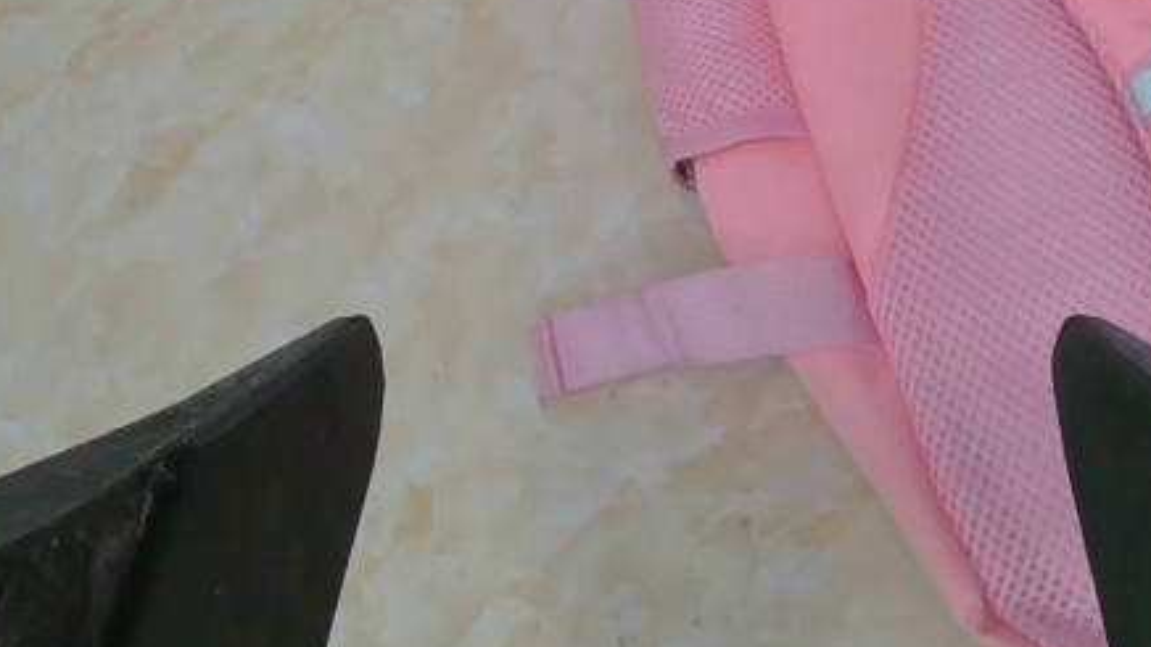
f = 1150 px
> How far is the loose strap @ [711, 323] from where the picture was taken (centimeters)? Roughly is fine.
32
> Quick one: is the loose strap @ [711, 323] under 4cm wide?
yes
